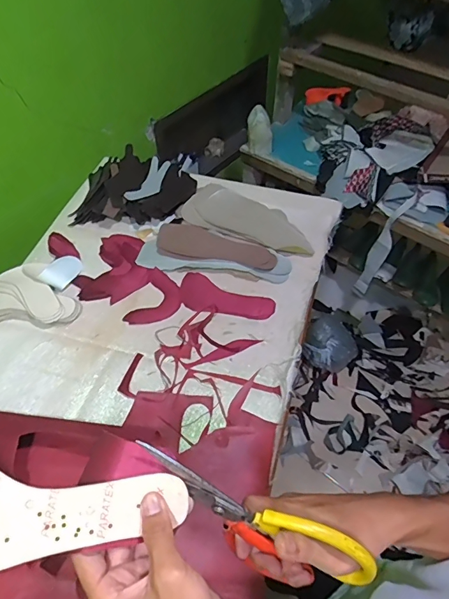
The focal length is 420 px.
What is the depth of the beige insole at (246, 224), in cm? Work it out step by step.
Edge pixels: (179, 209), (313, 251)
Actual size across the view ≈ 31.4 cm
Size in pixels = √((313 − 179)² + (251 − 209)²) = 140 px
Distance = focal length × actual size ÷ size in pixels = 420 × 31.4 ÷ 140 = 94.2 cm
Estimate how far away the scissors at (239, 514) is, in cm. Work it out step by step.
Edge pixels: (136, 443), (376, 572)
Actual size across the view ≈ 21.9 cm
Size in pixels = √((376 − 136)² + (572 − 443)²) = 272 px
Distance = focal length × actual size ÷ size in pixels = 420 × 21.9 ÷ 272 = 33.8 cm
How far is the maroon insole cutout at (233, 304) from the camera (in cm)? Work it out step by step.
Edge pixels: (181, 282), (272, 315)
Actual size across the view ≈ 19.4 cm
Size in pixels = √((272 − 181)² + (315 − 282)²) = 97 px
Distance = focal length × actual size ÷ size in pixels = 420 × 19.4 ÷ 97 = 84.0 cm
